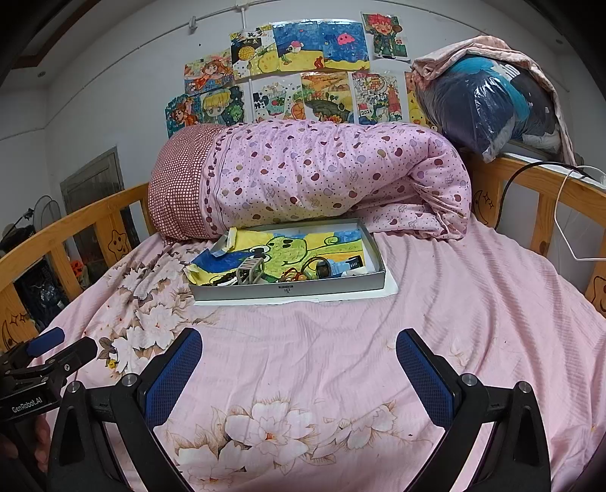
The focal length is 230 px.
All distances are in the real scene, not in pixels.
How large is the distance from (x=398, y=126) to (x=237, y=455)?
0.670 metres

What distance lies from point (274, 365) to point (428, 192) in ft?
1.584

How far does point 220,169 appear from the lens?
56.0 centimetres

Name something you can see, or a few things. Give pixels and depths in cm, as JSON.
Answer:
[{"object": "metal clip", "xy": [250, 271], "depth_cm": 38.0}, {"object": "shallow grey tray", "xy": [288, 291], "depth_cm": 37.8}, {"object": "blue watch", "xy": [341, 267], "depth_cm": 36.8}]

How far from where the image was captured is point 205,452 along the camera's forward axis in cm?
15.8

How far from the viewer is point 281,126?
23.94 inches

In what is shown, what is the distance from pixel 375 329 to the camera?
0.291 m

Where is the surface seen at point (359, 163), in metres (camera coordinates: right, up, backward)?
(0.129, 0.213, -0.453)

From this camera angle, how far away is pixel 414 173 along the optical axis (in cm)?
46.4

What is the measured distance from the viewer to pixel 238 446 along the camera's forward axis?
0.166 meters

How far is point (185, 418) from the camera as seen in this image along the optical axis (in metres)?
0.191

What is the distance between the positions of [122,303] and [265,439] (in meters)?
0.407

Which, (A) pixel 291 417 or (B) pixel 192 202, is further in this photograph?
(B) pixel 192 202

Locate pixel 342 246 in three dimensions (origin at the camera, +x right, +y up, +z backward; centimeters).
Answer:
(9.7, 3.8, -51.2)

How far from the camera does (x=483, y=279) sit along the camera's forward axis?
0.302 meters

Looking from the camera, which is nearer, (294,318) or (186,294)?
(294,318)

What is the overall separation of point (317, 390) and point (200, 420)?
0.133 meters

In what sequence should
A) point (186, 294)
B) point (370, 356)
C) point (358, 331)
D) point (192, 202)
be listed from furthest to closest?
point (192, 202)
point (186, 294)
point (358, 331)
point (370, 356)
